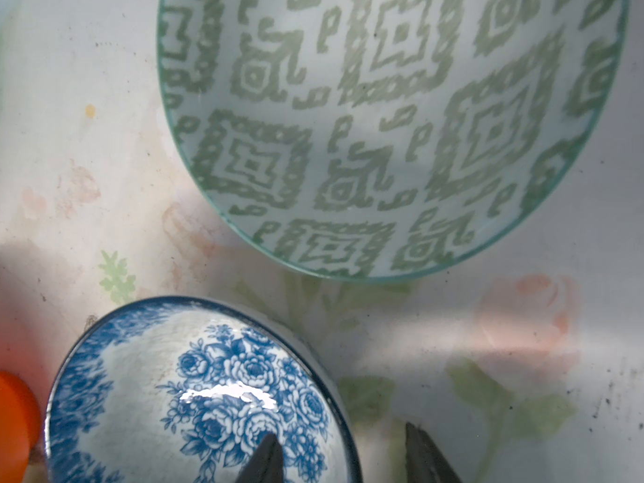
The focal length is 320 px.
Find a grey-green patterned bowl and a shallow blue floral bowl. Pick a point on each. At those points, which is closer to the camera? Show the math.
Grey-green patterned bowl: at (384, 108), depth: about 12.9 cm
Shallow blue floral bowl: at (180, 378), depth: about 15.0 cm
Comparison: 12.9 < 15.0
Closer to the camera: grey-green patterned bowl
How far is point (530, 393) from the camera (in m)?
0.138
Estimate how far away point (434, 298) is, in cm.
14.2
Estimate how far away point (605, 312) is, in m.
0.129
